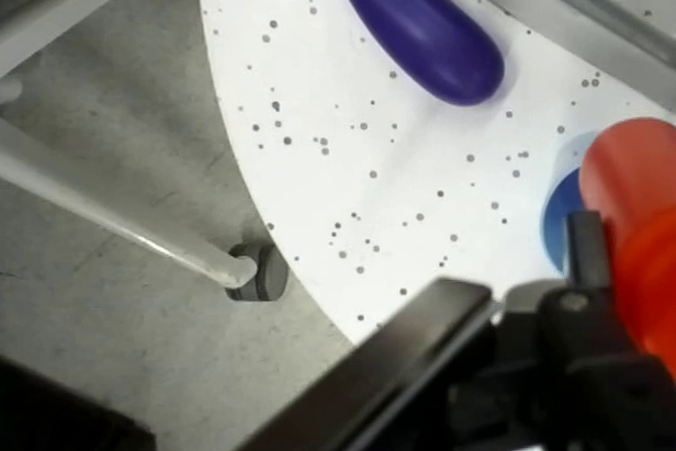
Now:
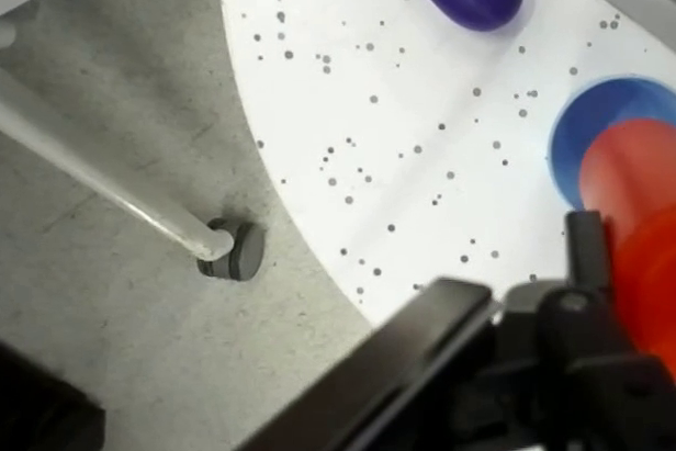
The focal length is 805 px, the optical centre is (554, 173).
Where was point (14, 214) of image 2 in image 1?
[44, 257]
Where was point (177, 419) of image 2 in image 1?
[223, 436]
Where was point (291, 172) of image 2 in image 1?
[301, 251]
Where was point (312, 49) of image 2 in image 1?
[309, 134]
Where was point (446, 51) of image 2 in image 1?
[436, 123]
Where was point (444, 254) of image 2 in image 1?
hidden
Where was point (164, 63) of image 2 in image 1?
[168, 97]
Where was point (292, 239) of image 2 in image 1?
hidden
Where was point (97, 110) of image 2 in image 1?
[110, 149]
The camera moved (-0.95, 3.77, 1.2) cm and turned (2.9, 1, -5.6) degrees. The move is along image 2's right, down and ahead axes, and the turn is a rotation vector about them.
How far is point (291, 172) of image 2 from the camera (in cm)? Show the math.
Match in image 1: (301, 251)
Lens distortion: small
With the camera's turn undone = (301, 251) rotated by (-2.9, -1, 5.6) degrees = (276, 267)
Disparity in y = 267 - 172 = 95 px
Pixels from centre = 267 - 173 = 94 px
Depth = (focal length × move down - pixels from centre × move ahead) / disparity = (805 × 3.77 - 94 × 1.2) / 95 = (3034.85 - 112.8) / 95 = 2922.05 / 95 = 30.8 cm
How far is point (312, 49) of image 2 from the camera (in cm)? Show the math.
Match in image 1: (309, 134)
Lens distortion: small
With the camera's turn undone = (309, 134) rotated by (-2.9, -1, 5.6) degrees = (297, 150)
Disparity in y = 150 - 49 = 101 px
Pixels from centre = 150 - 173 = -23 px
Depth = (focal length × move down - pixels from centre × move ahead) / disparity = (805 × 3.77 - (-23) × 1.2) / 101 = (3034.85 - (-27.6)) / 101 = 3062.45 / 101 = 30.3 cm
